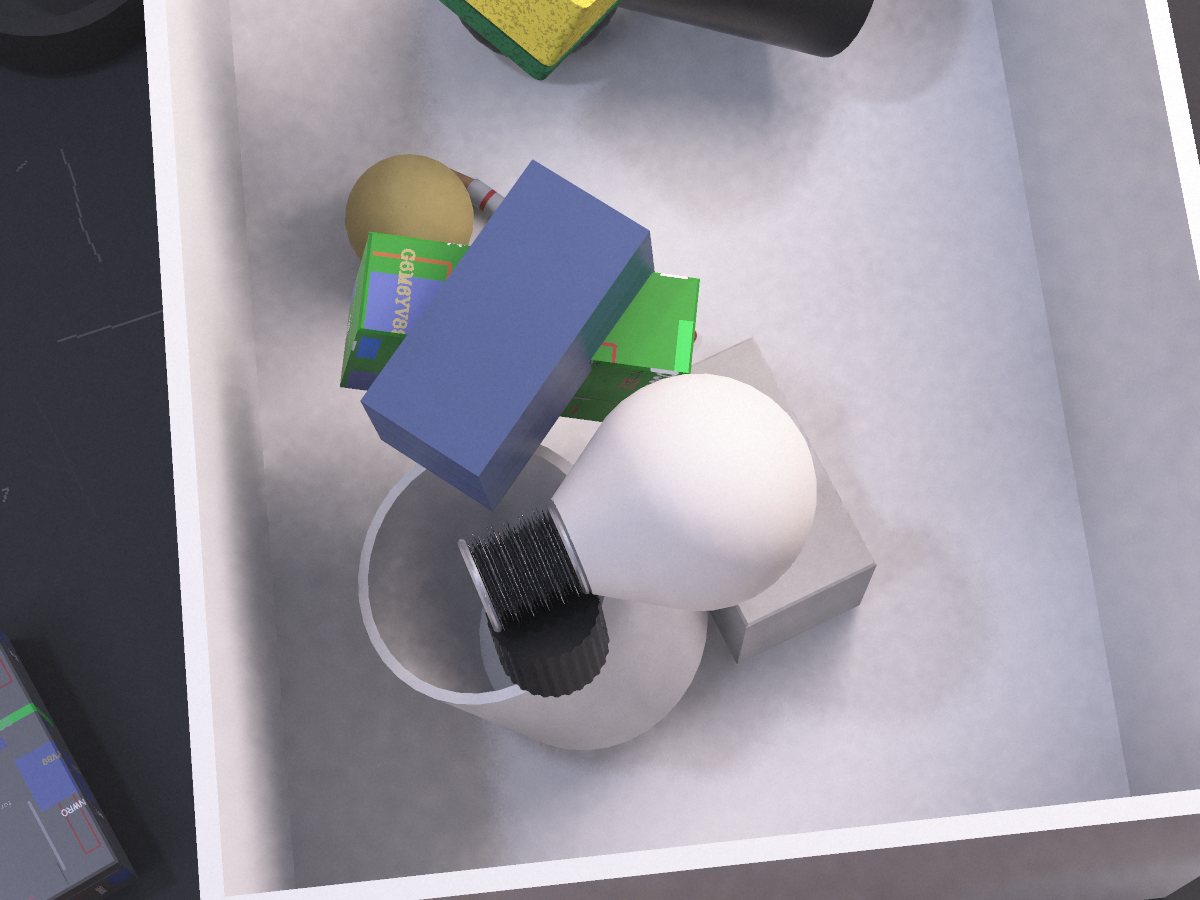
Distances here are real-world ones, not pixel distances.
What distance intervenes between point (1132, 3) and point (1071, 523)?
183mm

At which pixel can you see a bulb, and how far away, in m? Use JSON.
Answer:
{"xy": [664, 506], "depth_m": 0.606}

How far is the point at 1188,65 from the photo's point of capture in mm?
831

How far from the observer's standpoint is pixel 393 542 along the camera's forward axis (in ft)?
2.31

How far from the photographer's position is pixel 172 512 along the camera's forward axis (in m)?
0.78

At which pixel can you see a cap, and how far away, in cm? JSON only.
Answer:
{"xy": [554, 644], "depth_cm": 63.5}

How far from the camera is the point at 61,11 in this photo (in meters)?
0.80

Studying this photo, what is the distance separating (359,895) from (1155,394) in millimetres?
255

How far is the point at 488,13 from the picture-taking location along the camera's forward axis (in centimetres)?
68.2

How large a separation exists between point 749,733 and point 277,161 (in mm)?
238

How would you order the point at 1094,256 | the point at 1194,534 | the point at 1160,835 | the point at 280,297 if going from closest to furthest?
the point at 1160,835 → the point at 1194,534 → the point at 1094,256 → the point at 280,297

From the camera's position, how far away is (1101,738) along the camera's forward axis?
29.96 inches

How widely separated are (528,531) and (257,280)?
213 mm

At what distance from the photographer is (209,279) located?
68.4 cm

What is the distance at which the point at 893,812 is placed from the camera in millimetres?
754

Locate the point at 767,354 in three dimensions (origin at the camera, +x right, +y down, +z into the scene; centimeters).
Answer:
(5.3, -3.0, 79.7)

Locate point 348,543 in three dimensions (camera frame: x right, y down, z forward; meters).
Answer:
(-0.077, 0.029, 0.778)

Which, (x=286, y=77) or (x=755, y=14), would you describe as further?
(x=286, y=77)

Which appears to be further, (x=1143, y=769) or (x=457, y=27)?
(x=457, y=27)
